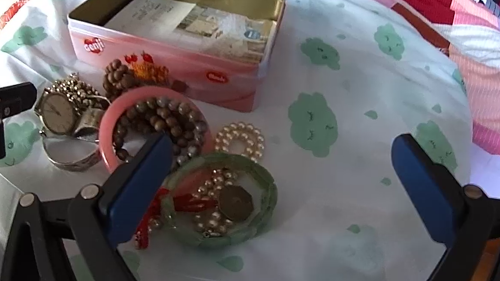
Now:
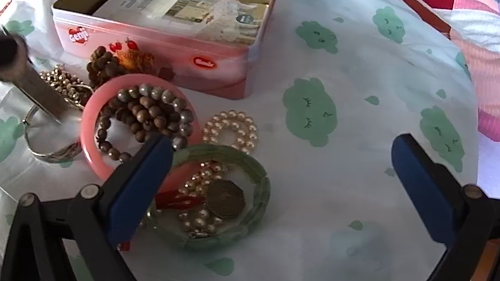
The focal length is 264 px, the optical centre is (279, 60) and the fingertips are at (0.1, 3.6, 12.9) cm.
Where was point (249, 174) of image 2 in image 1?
[257, 180]
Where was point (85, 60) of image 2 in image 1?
[99, 69]
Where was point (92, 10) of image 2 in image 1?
[104, 20]
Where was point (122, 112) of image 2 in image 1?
[139, 121]
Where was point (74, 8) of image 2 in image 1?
[89, 18]
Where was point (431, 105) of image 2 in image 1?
[427, 119]
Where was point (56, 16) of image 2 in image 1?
[72, 26]
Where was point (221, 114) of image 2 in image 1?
[231, 125]
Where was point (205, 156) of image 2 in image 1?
[217, 164]
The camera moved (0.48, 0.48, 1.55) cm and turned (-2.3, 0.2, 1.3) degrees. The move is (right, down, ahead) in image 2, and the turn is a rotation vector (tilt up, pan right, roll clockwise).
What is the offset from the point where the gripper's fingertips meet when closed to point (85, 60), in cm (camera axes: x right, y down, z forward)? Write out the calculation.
Same point in image 1: (99, 69)
Lens distortion: too large to triangulate
Estimated depth: about 19.1 cm
Right of the camera: about -17.6 cm
Down from the camera: about 0.0 cm
From the fingertips = (right, down, depth) - fingertips = (-17.6, 0.0, 19.1) - (0.1, 3.6, 12.9) = (-17.7, -3.6, 6.2) cm
Is that point where the fingertips would close? no
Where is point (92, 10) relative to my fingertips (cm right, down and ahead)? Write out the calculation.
Same point in image 1: (104, 20)
Lens distortion: too large to triangulate
Estimated depth: about 23.8 cm
Right of the camera: about -21.1 cm
Down from the camera: about -5.6 cm
From the fingertips = (right, down, depth) - fingertips = (-21.1, -5.6, 23.8) - (0.1, 3.6, 12.9) = (-21.2, -9.2, 10.9) cm
Is that point where the fingertips would close? no
